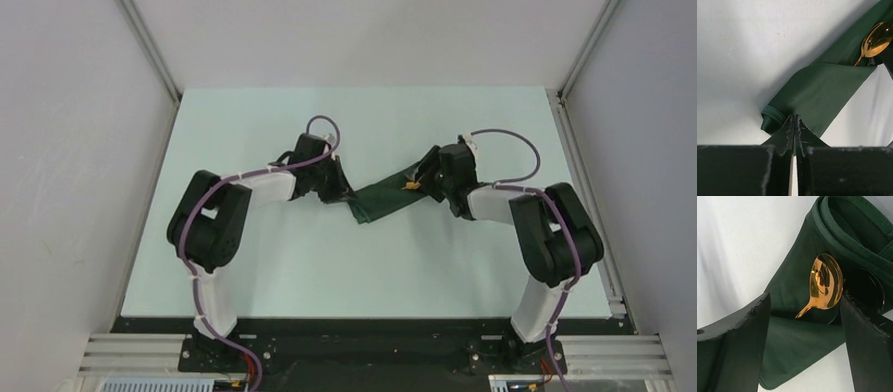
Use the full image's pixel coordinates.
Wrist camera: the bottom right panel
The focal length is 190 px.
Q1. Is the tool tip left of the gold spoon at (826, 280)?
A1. Yes.

